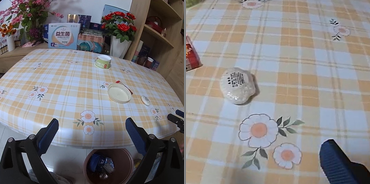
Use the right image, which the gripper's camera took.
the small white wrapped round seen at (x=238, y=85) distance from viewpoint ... 22.9 cm.
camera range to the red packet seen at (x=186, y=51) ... 26.8 cm.
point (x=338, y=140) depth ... 20.8 cm.
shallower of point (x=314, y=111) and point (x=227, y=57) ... Point (x=314, y=111).
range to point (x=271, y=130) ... 21.2 cm.
